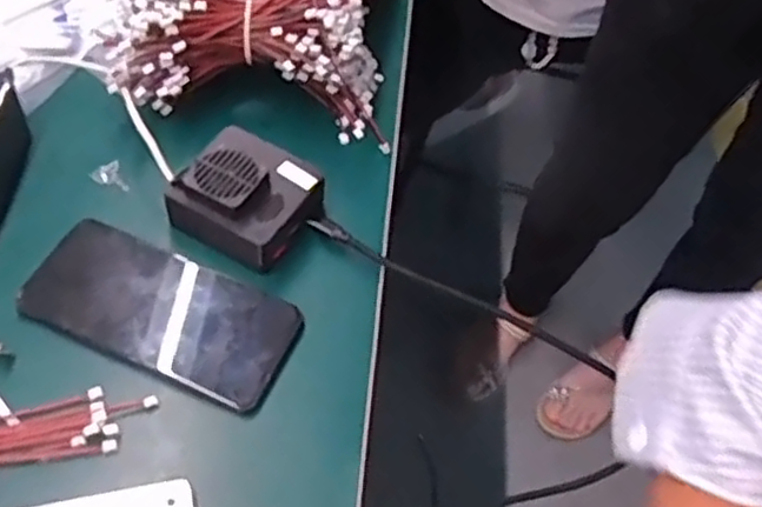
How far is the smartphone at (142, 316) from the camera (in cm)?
45.2
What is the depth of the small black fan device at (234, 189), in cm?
48.7
